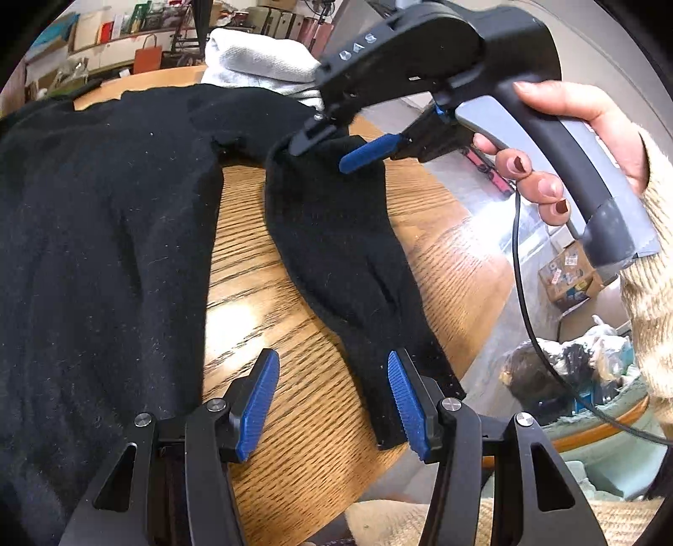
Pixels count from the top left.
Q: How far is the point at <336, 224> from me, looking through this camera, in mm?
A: 210 mm
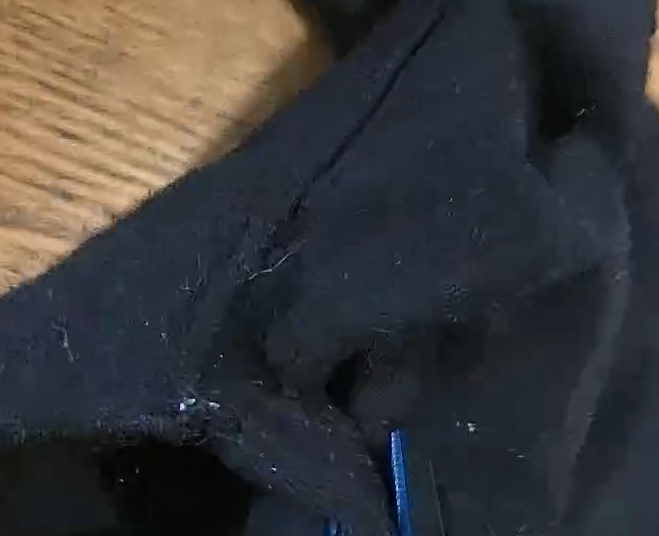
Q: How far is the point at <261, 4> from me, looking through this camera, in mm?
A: 160 mm
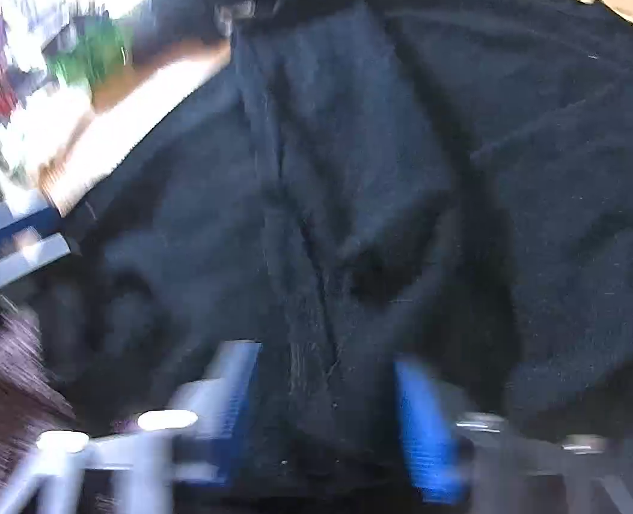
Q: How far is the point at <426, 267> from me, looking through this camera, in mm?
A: 136 mm
